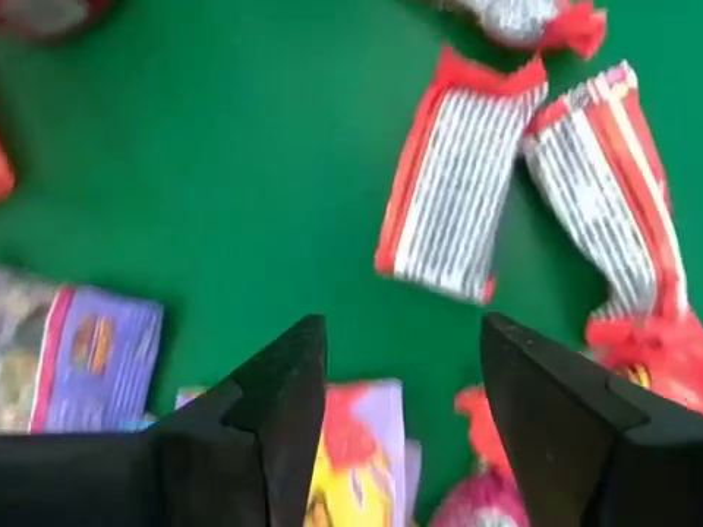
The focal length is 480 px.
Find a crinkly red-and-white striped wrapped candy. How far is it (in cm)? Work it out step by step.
Location: (454, 167)
Opposite edges: (429, 287), (488, 69)
Size in the image = sqrt((488 - 429)^2 + (287 - 69)^2) = 226 px
True size ≈ 6.5 cm
Depth = focal length * true size / size in the image = 480 * 6.5 / 226 = 13.8 cm
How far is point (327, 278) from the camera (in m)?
0.16
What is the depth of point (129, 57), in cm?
16.3
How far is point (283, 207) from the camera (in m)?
0.16
